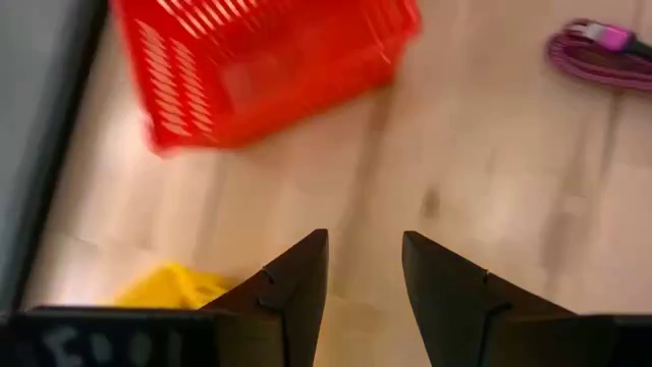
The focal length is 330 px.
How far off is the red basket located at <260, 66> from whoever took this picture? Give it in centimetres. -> 24cm.
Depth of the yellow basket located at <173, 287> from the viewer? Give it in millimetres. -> It's 180mm away.
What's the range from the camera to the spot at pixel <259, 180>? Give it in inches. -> It's about 9in away.
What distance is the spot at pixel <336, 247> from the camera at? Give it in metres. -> Roughly 0.21m from the viewpoint.
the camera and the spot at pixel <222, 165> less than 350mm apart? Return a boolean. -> true
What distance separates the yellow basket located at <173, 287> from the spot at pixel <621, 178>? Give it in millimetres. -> I get 251mm.
